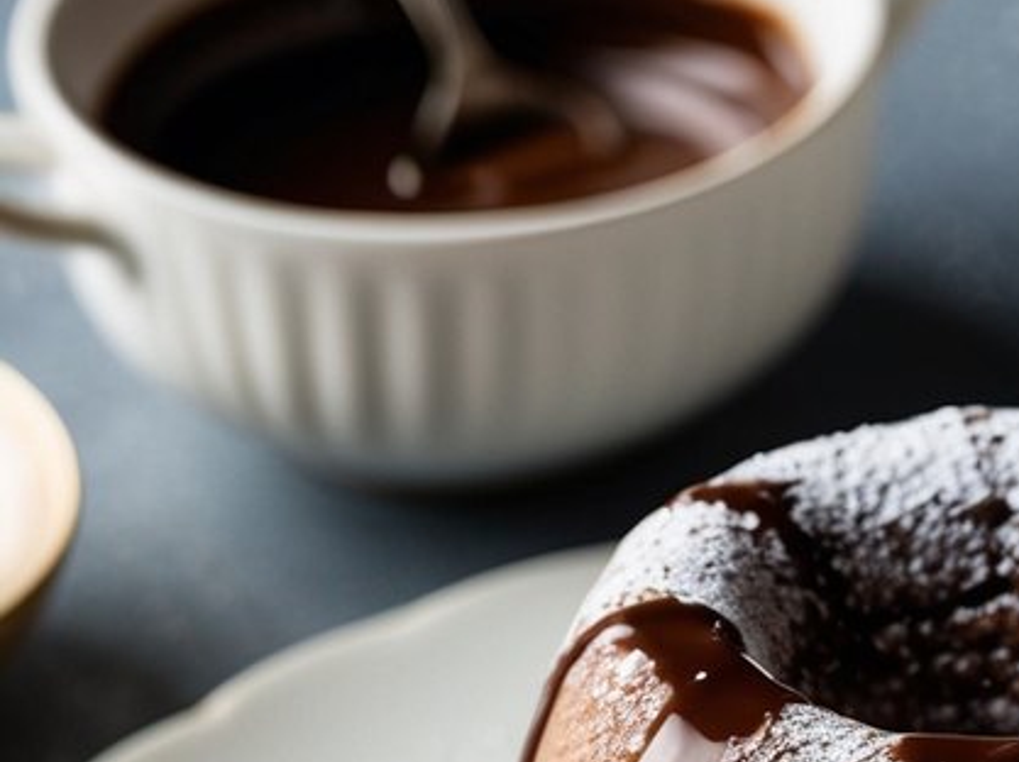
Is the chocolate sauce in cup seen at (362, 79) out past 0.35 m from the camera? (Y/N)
Y.

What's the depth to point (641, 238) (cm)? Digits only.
58.9

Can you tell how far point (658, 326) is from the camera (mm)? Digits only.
600

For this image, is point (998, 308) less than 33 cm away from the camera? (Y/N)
N.

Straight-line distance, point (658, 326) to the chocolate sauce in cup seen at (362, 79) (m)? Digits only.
0.062

